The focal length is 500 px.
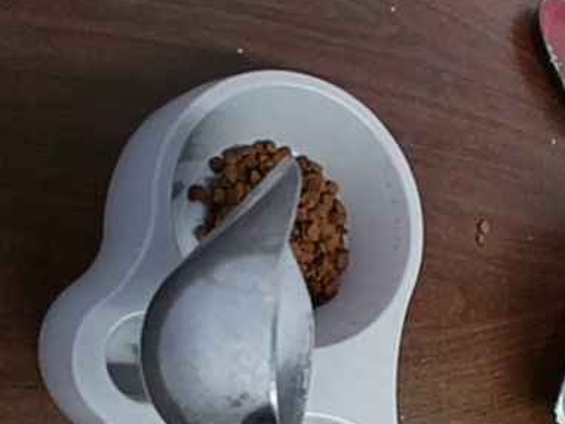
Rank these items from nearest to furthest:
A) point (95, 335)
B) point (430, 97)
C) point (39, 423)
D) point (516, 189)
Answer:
point (95, 335), point (39, 423), point (430, 97), point (516, 189)

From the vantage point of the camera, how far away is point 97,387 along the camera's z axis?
16.6cm

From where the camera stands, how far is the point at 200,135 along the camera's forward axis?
226mm

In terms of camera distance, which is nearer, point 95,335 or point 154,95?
point 95,335

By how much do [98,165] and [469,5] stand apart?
355 mm

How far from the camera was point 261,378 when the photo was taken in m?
0.090

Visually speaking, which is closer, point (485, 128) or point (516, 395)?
point (516, 395)

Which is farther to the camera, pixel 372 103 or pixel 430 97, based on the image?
pixel 430 97

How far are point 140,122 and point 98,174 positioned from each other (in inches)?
1.42

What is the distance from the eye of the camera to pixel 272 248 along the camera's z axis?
107mm

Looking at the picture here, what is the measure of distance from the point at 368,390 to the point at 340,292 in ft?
0.190

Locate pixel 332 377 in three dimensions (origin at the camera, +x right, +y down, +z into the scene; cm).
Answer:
(2.2, 7.2, 20.8)

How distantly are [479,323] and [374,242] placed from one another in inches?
4.92

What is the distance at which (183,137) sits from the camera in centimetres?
20.3

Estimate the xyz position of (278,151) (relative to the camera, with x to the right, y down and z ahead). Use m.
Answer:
(-0.002, -0.032, 0.266)

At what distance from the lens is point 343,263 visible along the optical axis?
10.47 inches

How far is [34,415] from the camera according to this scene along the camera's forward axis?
0.195 meters

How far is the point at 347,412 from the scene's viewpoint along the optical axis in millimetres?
208

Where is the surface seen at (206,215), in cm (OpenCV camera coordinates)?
(-3.7, 0.2, 24.2)

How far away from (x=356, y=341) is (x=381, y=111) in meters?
0.169

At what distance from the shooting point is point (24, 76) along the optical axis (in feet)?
0.743

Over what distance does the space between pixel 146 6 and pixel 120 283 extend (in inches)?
6.71

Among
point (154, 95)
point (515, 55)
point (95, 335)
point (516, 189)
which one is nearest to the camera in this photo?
point (95, 335)
